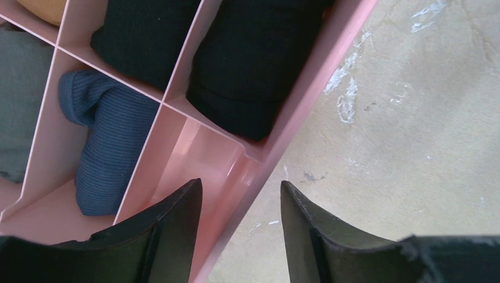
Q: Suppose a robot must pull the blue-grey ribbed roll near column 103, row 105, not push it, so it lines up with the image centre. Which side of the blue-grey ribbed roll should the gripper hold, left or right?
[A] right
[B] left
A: A
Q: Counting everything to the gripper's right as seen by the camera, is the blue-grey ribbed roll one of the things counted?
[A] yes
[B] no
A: B
